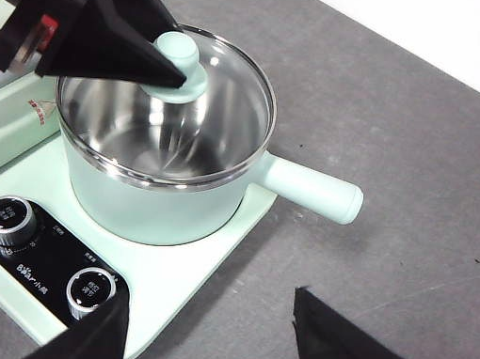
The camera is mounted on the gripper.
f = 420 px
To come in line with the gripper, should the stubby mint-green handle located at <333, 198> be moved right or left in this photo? left
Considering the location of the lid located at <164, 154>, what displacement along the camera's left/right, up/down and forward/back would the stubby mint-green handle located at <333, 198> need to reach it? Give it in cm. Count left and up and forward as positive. 12.8, 3.5, 1.5
